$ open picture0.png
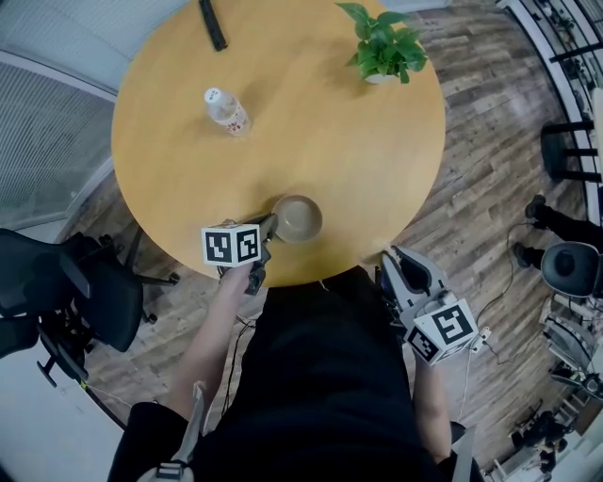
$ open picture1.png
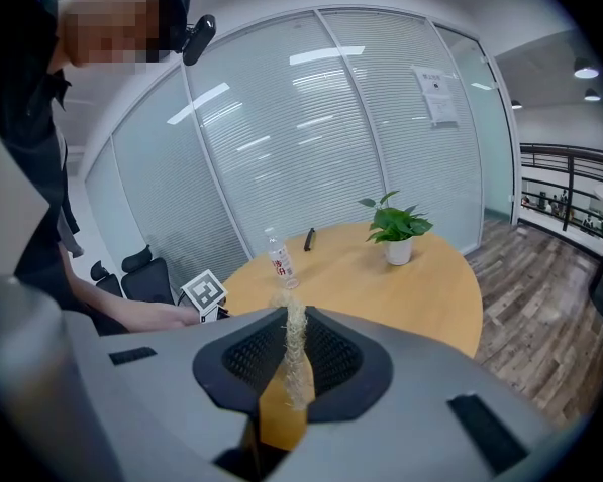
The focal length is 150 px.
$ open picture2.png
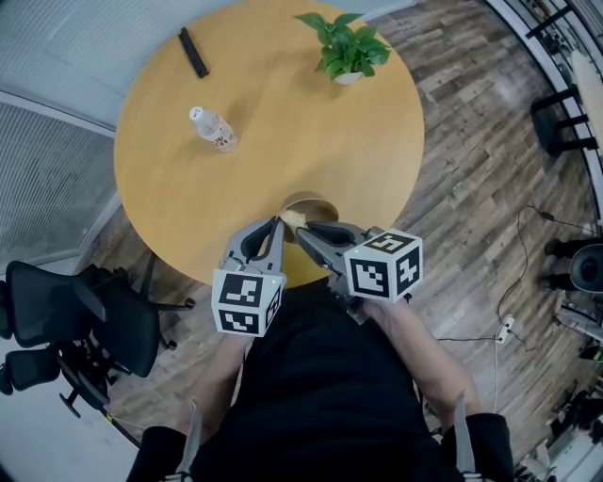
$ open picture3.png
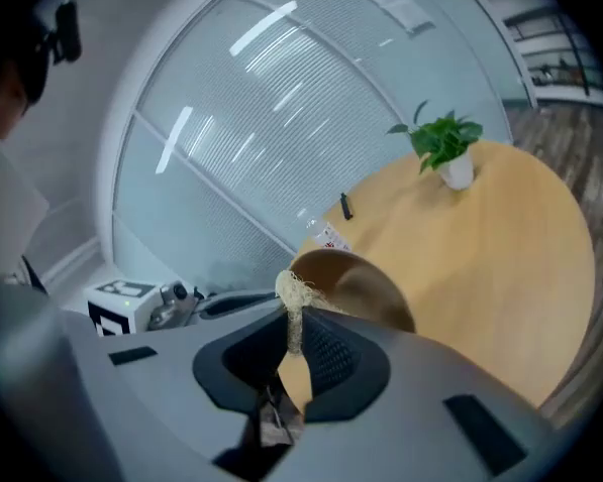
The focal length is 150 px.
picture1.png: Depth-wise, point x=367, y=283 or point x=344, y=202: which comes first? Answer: Point x=367, y=283.
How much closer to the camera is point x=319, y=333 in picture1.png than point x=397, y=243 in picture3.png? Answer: 27.9cm.
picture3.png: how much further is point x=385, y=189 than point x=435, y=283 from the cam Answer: 33.2cm.
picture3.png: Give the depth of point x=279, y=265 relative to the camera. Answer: 124.1cm.
